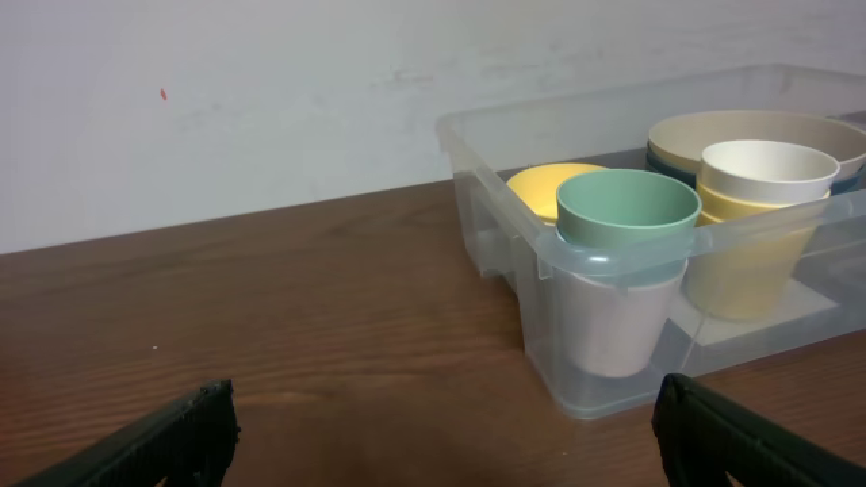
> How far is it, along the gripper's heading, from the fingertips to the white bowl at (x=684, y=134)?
372 millimeters.
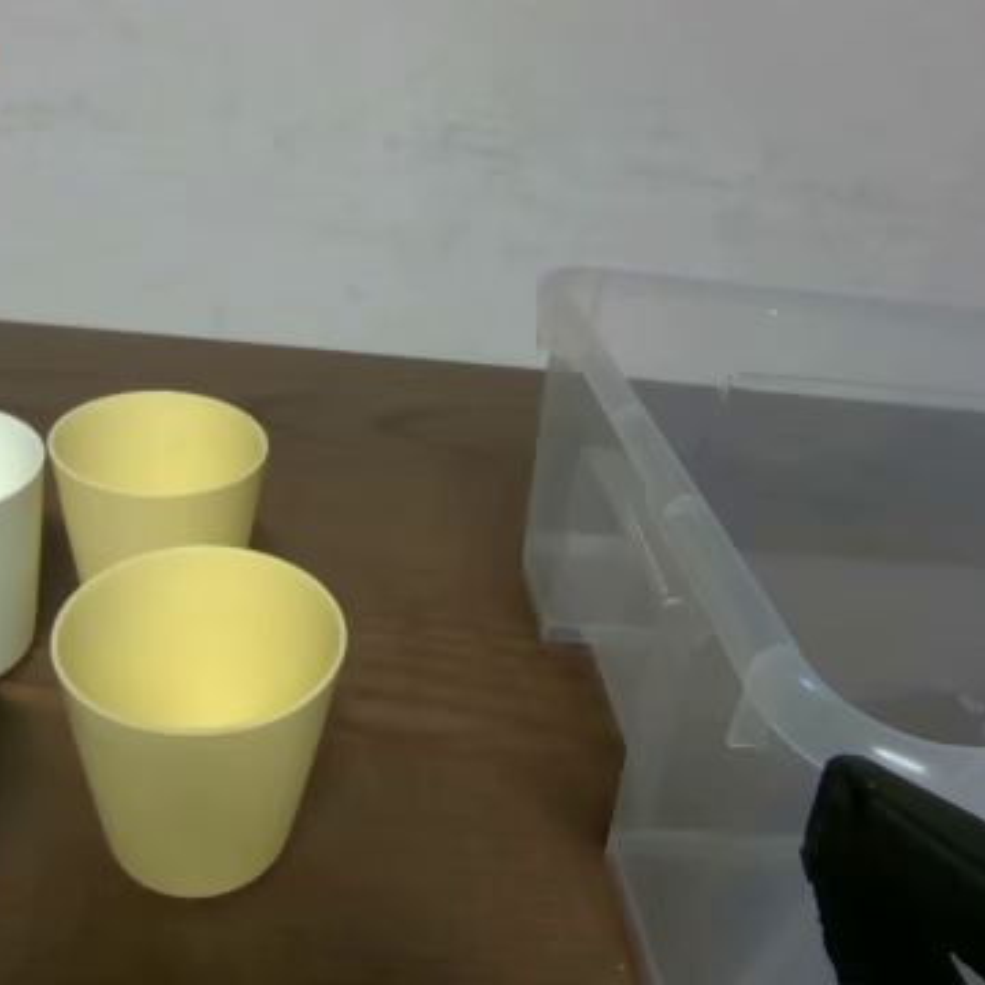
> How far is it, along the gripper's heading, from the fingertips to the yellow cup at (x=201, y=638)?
155 millimeters.
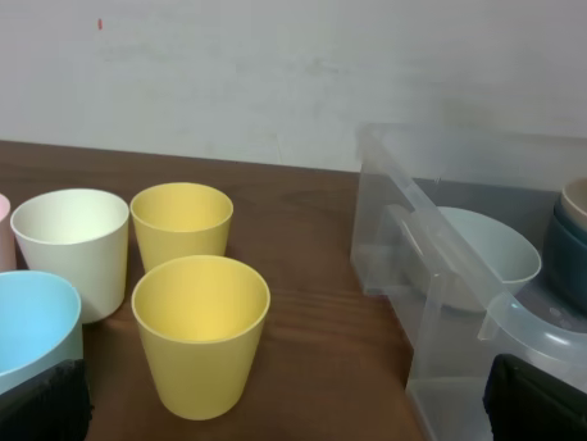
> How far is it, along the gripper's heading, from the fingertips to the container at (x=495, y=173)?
316 millimeters.
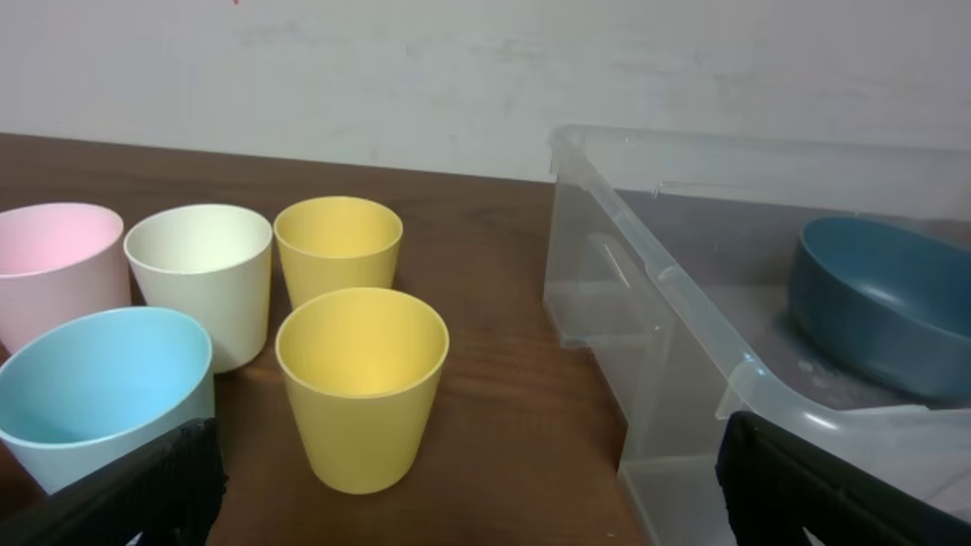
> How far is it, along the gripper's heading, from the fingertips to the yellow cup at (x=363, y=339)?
155 millimeters.
